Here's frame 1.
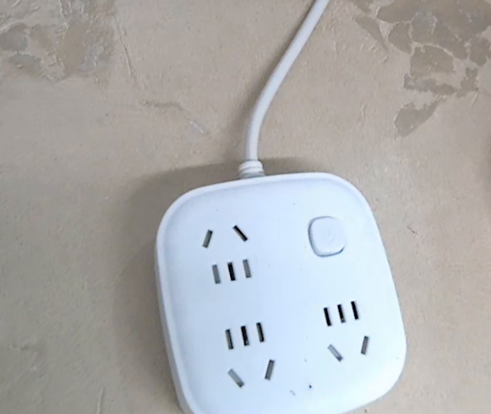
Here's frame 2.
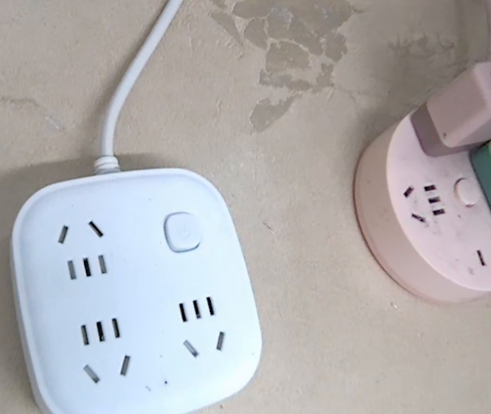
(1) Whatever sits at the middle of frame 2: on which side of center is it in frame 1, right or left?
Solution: Right.
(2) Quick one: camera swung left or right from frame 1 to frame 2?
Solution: Right.
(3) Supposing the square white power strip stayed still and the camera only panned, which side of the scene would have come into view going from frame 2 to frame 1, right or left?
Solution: Left.
